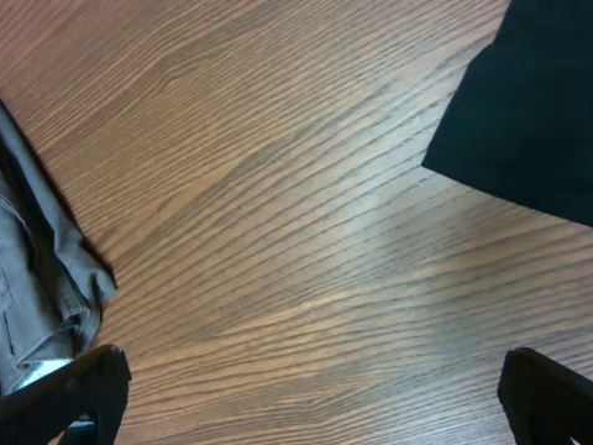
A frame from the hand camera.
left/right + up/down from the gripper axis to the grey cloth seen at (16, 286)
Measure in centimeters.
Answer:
left 28.2 cm / down 14.1 cm
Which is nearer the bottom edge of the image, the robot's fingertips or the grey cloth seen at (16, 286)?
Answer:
the robot's fingertips
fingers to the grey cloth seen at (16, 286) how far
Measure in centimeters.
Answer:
about 39.7 cm
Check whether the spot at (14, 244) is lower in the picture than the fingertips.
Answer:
no
